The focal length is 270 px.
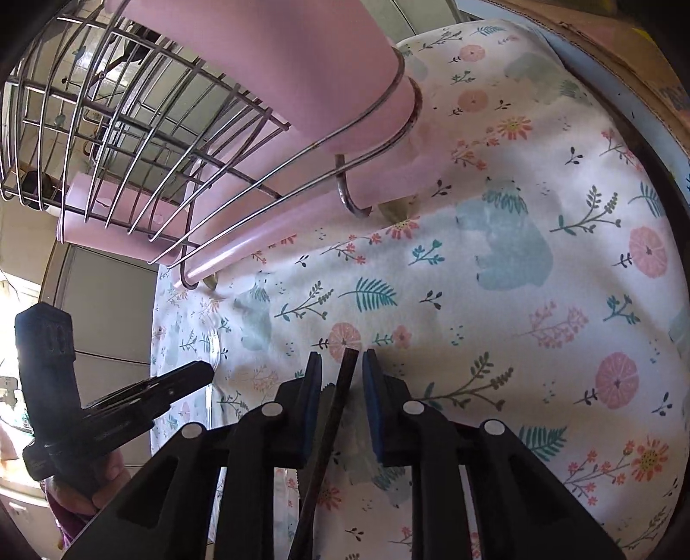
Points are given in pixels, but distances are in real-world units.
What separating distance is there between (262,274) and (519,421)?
0.181m

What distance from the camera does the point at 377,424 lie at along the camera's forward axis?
0.250 feet

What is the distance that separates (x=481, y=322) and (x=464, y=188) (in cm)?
6.9

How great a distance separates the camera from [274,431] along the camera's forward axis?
0.074 metres

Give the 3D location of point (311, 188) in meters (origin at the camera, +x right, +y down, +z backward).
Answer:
(-0.017, -0.054, -0.128)

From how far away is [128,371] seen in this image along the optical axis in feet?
2.114

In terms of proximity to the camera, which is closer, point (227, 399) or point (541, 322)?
point (541, 322)

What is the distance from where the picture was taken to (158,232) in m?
0.149

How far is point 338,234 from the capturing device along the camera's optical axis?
6.25 inches

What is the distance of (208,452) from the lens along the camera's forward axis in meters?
0.064

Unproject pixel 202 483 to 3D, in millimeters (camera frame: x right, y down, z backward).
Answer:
(-39, 53, -52)

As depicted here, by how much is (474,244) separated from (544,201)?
44 millimetres

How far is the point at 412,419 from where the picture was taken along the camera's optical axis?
0.241 feet

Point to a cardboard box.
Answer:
[625,52]

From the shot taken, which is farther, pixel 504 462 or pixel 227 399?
pixel 227 399

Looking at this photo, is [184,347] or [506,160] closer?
[506,160]

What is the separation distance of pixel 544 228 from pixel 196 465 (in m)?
0.157

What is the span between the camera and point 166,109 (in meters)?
0.064
